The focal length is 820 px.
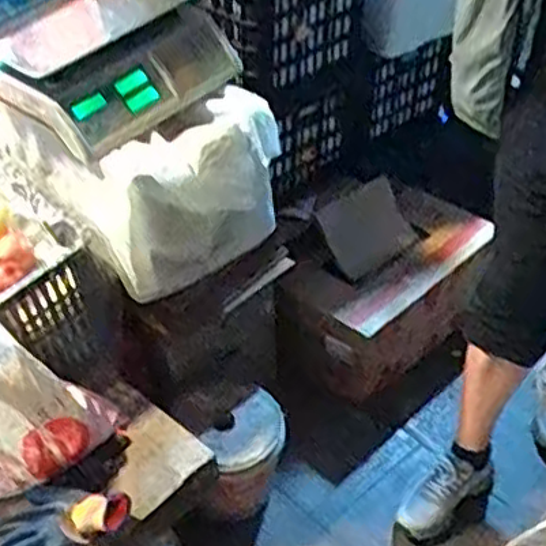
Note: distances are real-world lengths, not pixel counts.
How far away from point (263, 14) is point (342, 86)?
1.006 ft

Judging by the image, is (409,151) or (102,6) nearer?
(102,6)

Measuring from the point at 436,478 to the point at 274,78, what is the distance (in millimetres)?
860

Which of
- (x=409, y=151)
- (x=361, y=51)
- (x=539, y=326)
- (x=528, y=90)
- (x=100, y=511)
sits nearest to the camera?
(x=100, y=511)

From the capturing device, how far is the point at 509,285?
5.052 ft

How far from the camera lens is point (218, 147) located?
1351mm

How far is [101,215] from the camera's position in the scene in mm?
1357

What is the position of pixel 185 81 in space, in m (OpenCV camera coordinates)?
(-0.152, -0.330, 1.437)

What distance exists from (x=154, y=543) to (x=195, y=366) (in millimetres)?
381

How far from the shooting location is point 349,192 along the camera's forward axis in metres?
1.934

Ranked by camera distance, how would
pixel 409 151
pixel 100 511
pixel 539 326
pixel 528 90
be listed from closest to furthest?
pixel 100 511, pixel 528 90, pixel 539 326, pixel 409 151

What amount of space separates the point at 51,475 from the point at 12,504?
10.1cm

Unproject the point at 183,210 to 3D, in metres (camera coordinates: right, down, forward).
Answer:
(-0.150, -0.104, 1.367)

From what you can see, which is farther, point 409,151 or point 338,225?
point 409,151

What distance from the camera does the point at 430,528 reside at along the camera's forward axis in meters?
1.599

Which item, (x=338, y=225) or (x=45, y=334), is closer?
(x=45, y=334)

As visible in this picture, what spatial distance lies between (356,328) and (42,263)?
69.8cm

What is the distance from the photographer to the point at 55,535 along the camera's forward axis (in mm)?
1235

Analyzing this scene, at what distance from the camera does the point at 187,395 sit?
1.668 m

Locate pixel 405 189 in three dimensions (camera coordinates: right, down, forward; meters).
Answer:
(0.343, -0.215, 2.194)

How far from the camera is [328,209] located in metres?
1.929

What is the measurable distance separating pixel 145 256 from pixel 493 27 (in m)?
0.665

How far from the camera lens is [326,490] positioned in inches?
66.66
